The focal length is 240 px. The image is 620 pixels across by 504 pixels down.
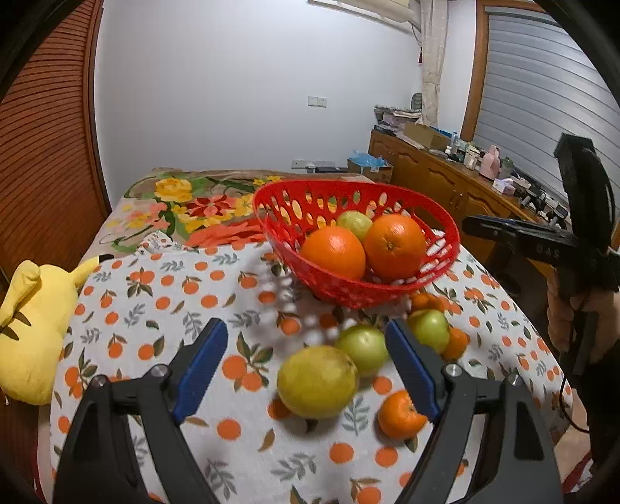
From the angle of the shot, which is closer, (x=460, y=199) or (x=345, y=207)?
(x=345, y=207)

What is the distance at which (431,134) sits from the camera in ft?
4.593

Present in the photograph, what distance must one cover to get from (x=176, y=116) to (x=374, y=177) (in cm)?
172.9

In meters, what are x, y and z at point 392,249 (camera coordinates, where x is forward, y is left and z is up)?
(0.238, -0.089, 0.008)

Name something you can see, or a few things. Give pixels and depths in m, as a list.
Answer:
- big yellow-green fruit (317, 382): 0.145 m
- red basket (348, 287): 0.190 m

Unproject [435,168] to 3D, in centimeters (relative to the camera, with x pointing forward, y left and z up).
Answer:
(140.7, -89.1, 62.6)

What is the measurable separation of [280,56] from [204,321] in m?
2.055

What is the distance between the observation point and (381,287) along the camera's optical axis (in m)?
0.178

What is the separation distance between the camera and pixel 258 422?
0.537 feet

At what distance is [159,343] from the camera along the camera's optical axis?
0.206m

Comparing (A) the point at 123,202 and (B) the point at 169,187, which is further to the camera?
(B) the point at 169,187

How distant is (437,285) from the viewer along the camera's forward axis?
0.322 m

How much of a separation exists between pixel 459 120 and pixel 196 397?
223.7cm

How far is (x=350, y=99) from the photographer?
1.798 metres

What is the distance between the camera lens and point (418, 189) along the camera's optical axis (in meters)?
1.599

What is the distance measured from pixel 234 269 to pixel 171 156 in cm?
196.2

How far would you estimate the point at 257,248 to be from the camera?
349mm

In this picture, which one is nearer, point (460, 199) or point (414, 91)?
point (460, 199)
